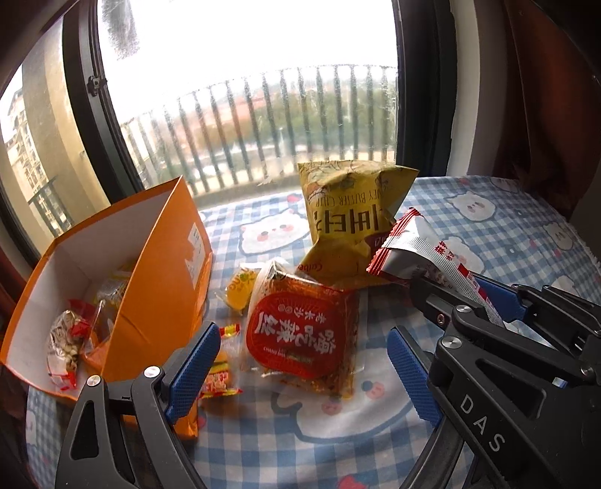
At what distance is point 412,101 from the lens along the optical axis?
1.332ft

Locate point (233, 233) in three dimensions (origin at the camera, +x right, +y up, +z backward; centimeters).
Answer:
(-10.1, 4.0, -32.6)

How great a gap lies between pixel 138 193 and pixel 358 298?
0.265 m

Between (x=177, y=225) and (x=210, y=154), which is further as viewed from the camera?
(x=210, y=154)

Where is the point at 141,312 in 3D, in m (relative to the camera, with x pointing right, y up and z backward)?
(-0.102, -0.032, -0.118)

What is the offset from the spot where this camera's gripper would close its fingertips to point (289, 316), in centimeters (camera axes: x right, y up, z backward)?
(-1.1, -0.9, -5.4)

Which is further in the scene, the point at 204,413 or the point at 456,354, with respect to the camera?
the point at 204,413

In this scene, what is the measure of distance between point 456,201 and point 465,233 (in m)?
0.087

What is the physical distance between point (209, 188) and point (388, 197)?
1.678 feet

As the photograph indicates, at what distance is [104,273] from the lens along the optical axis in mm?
271

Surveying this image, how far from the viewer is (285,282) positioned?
0.662 ft

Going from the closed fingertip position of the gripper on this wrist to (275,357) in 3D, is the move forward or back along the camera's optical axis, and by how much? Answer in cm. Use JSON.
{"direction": "forward", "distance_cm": 3.7}

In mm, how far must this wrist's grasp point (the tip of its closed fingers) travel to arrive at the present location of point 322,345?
54

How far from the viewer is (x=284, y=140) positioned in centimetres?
51.3

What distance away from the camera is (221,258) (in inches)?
11.43

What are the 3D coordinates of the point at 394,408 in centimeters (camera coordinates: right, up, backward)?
(7.2, -11.5, -14.5)

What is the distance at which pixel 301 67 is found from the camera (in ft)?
1.248

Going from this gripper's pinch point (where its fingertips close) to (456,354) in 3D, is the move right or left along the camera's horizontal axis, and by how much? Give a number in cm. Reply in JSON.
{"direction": "right", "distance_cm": 4.9}

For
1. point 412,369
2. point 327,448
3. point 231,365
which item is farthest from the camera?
point 231,365

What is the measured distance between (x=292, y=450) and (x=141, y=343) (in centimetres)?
13.1

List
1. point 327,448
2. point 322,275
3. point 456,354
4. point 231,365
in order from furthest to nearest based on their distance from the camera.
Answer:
point 322,275
point 231,365
point 327,448
point 456,354

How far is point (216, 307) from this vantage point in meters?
0.237

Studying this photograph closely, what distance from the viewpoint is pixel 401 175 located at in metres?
0.220

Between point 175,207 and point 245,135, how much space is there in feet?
1.285

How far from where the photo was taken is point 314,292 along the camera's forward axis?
0.192 metres

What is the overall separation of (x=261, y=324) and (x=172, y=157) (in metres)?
0.528

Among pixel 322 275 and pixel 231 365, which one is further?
pixel 322 275
